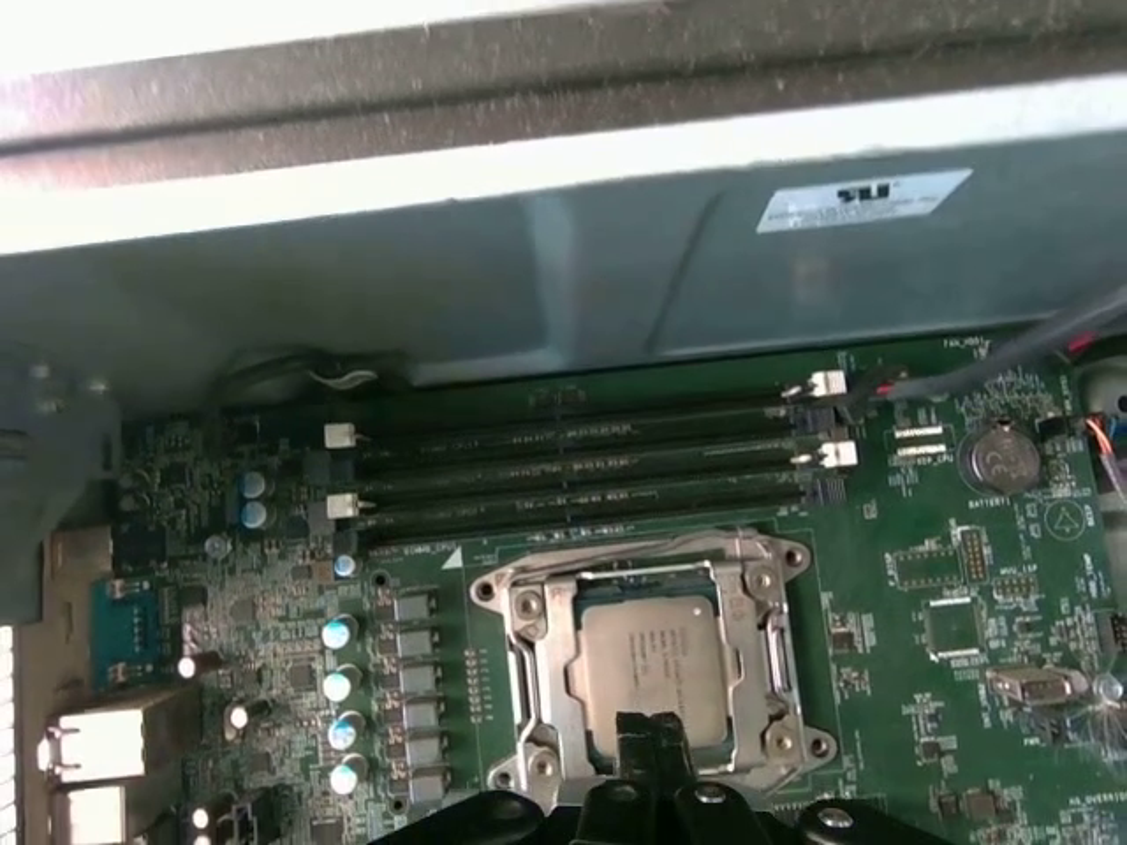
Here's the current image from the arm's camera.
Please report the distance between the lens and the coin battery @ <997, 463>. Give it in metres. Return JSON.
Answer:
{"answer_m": 0.209}
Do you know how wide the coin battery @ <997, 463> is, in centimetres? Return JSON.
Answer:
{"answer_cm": 2.2}
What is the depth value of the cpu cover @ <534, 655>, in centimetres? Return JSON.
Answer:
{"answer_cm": 20.7}
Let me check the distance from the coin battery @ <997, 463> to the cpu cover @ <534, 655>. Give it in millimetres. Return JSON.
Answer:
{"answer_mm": 150}
